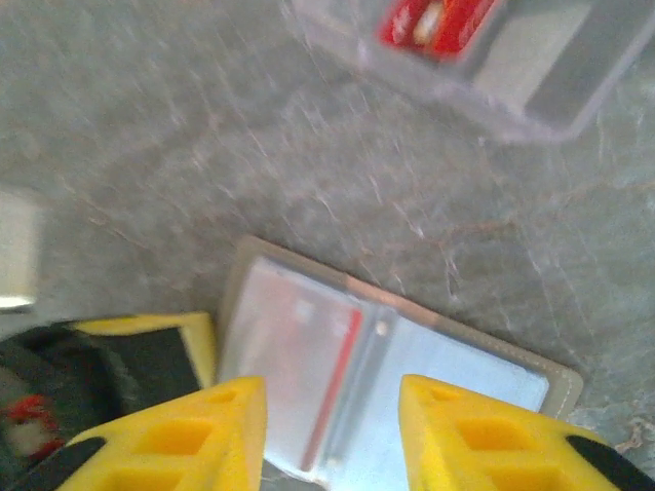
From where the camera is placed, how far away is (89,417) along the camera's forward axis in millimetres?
134

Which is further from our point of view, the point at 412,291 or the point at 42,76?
the point at 42,76

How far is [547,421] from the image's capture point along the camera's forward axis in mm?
68

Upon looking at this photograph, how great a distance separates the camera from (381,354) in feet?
0.586

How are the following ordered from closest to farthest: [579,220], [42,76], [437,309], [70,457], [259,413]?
[70,457] → [259,413] → [579,220] → [437,309] → [42,76]

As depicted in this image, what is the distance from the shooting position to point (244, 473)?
2.98 inches

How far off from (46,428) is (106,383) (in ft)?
0.096

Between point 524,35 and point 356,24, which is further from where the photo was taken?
point 356,24

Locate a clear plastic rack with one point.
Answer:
(533,71)

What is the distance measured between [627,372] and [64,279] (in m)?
0.304

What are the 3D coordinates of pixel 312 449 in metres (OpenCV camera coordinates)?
(-0.007, 0.097, 0.191)

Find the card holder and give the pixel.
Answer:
(451, 353)

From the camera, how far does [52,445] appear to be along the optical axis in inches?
4.82

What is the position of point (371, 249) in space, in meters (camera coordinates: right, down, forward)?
(0.020, 0.002, 0.181)

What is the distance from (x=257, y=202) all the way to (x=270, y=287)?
0.043m

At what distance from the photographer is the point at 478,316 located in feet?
0.547

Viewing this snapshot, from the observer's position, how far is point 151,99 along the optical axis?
22.0 centimetres

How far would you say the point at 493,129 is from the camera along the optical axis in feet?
0.520

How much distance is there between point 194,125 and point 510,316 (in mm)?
178
